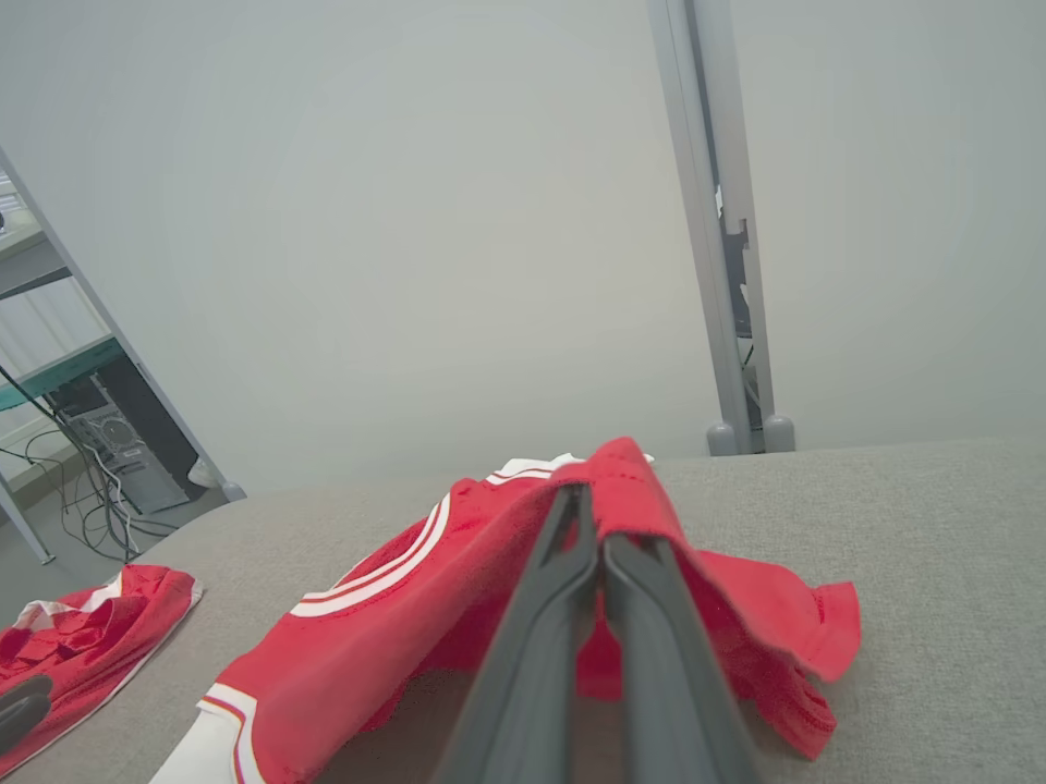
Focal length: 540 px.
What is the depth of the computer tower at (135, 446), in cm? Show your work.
Real span ≈ 36.4 cm
Edge pixels: (86, 376), (177, 504)
Span in pixels = √((177 - 86)² + (504 - 376)²) = 157 px
Distance from the camera = focal length × real span / span in pixels = 540 × 36.4 / 157 = 125.2 cm
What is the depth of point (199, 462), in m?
1.393
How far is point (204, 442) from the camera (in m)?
0.921
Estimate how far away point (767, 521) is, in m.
0.357
